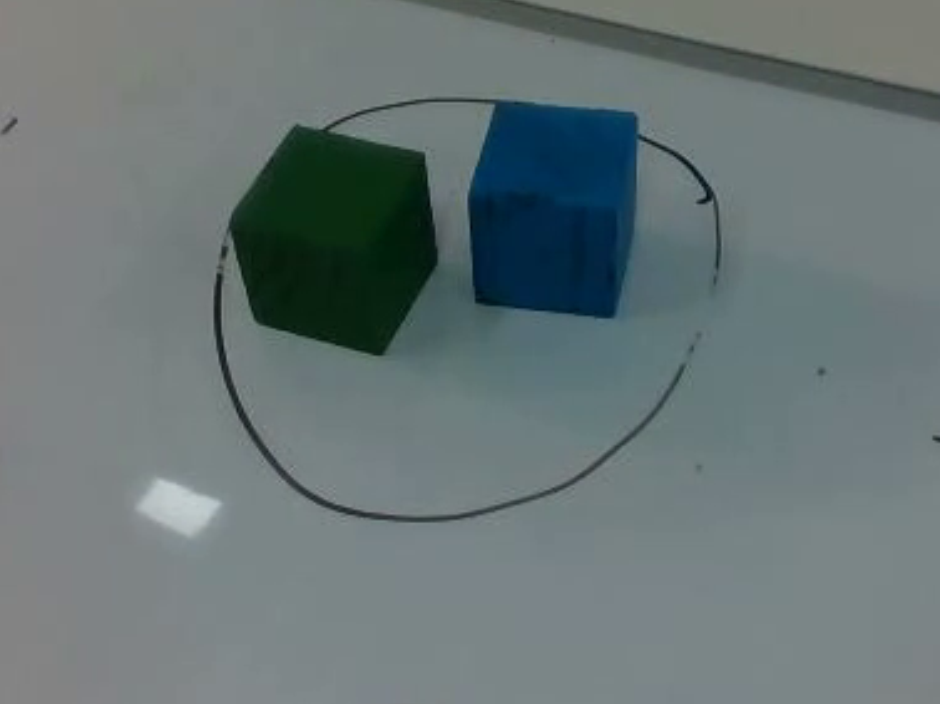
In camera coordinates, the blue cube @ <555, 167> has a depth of 48.0 centimeters.
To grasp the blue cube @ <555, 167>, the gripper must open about 5.1 centimeters.
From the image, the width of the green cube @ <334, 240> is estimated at 7.2 centimeters.
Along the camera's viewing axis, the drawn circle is 49.1 centimeters out.
